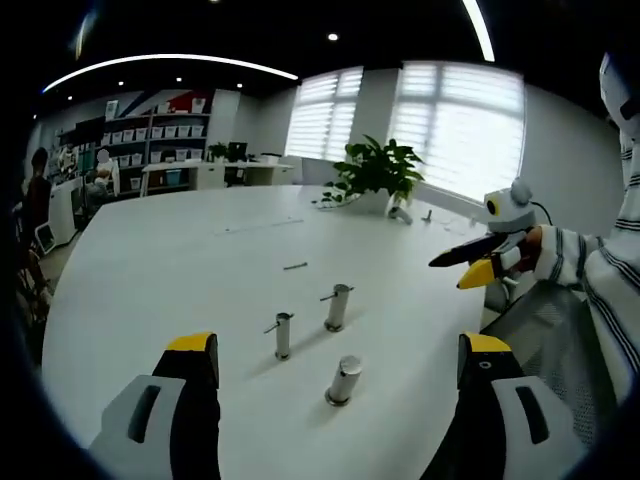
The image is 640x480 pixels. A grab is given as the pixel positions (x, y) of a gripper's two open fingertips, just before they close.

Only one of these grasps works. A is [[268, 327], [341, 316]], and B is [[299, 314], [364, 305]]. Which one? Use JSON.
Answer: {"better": "B", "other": "finger_hits_object"}

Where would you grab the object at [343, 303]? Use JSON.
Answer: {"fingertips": [[319, 295], [351, 322]]}

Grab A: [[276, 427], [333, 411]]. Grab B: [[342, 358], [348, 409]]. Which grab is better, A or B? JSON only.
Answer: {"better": "B", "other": "misses"}

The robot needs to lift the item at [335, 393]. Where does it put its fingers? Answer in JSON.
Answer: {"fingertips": [[323, 373], [365, 389]]}

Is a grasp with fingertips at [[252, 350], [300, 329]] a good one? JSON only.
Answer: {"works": true}

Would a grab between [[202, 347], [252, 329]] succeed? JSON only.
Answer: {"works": false, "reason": "misses"}

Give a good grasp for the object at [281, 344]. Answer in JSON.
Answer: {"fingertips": [[267, 325], [294, 352]]}

